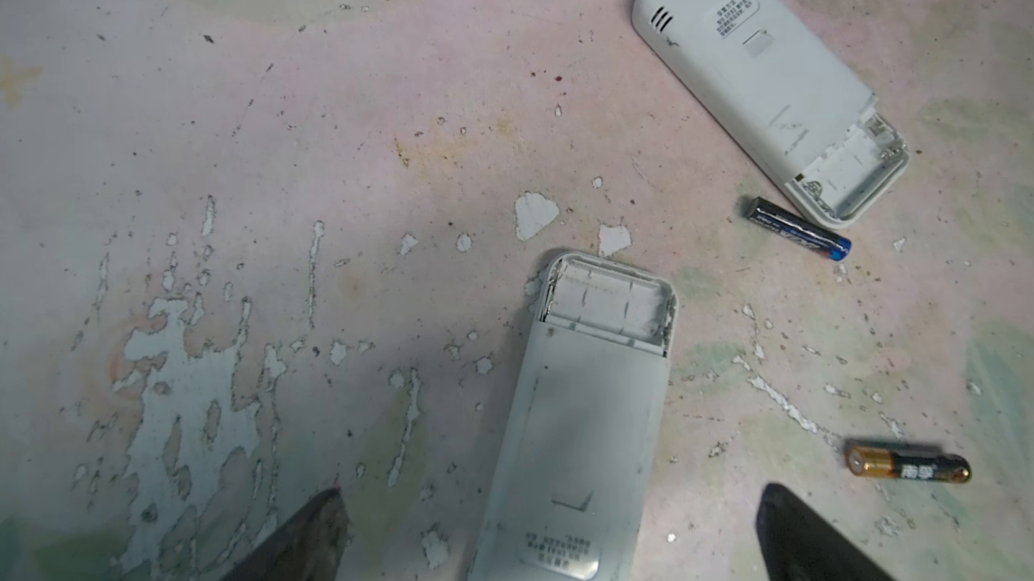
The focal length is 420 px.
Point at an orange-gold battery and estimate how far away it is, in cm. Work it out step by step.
Location: (873, 463)
Edges: (846, 460), (970, 471)
Size in pixels = sqrt((970 - 846)^2 + (471 - 460)^2) = 124 px
True size ≈ 4.6 cm
Depth = focal length * true size / size in pixels = 420 * 4.6 / 124 = 15.6 cm
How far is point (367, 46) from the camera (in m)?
0.192
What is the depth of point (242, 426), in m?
0.161
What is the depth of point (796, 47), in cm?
18.4
